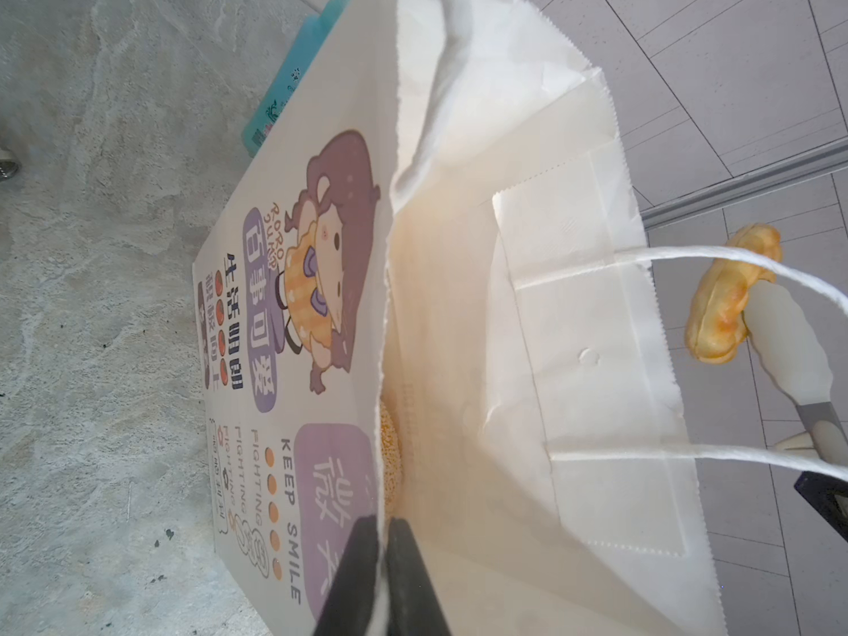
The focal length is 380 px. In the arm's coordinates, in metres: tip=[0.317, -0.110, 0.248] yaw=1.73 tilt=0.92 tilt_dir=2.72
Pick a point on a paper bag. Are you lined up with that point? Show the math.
Paper bag: pixel (502, 202)
Going straight down, the gripper lands at: (325, 512)
Error right in the image ≈ 0.112 m
Error up in the image ≈ 0.138 m
Image right, in the arm's axes = (cos(yaw), sin(yaw)) = (cos(1.73), sin(1.73)) = (-0.159, 0.987)
Image up, in the arm's axes = (-sin(yaw), cos(yaw)) = (-0.987, -0.159)
Move = error right * image right + error up * image up = 0.112 * (-0.159, 0.987) + 0.138 * (-0.987, -0.159) = (-0.154, 0.089) m
Goal = tip + move = (0.317, -0.110) + (-0.154, 0.089) = (0.163, -0.021) m
Distance to move = sqrt((-0.154)^2 + 0.089^2) = 0.178 m
Lined up (within 0.02 m)? 0.178 >= 0.02, so no
